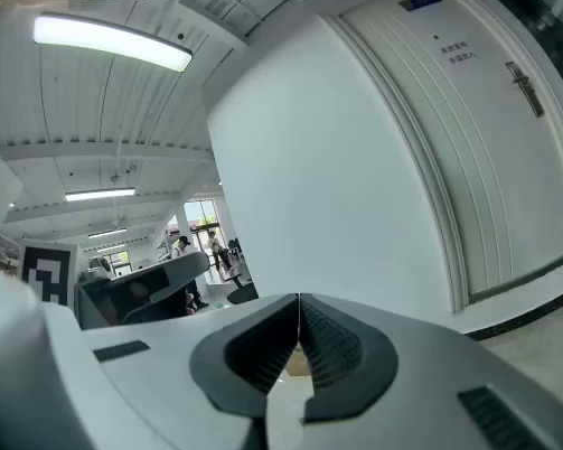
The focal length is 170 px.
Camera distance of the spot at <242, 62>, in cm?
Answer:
120.4 cm
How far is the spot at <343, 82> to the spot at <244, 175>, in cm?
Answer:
104.0 cm
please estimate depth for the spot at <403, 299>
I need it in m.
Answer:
0.858 m
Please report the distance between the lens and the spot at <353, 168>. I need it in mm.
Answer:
883 mm
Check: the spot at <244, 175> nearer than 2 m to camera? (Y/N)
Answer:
Y
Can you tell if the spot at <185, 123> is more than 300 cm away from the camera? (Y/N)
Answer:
N
